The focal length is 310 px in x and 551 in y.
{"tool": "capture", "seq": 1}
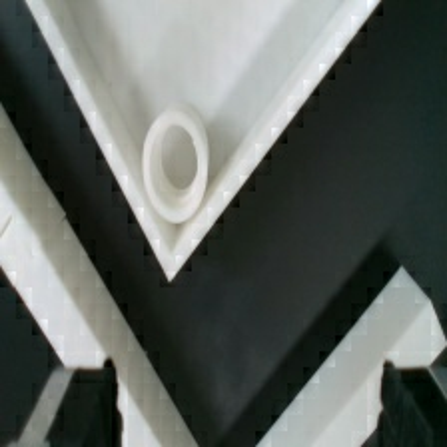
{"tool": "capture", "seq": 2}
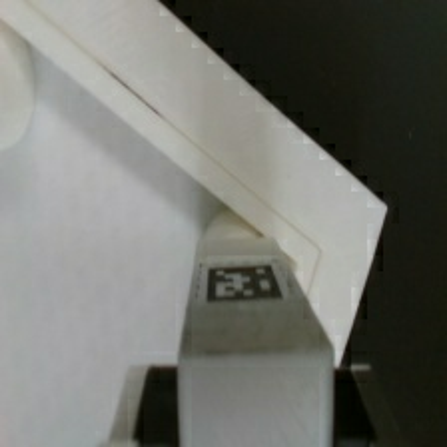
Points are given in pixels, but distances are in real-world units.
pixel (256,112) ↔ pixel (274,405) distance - 7.3 cm
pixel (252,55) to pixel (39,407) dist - 14.2 cm
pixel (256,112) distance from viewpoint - 12.0 cm
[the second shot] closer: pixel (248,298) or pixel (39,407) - Pixel (248,298)
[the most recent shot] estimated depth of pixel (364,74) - 14.9 cm
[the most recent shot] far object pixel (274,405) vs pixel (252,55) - Pixel (252,55)
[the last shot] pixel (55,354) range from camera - 15.4 cm
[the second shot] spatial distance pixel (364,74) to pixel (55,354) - 16.6 cm
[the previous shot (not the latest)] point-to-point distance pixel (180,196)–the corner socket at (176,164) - 1.5 cm
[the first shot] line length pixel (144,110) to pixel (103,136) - 3.0 cm
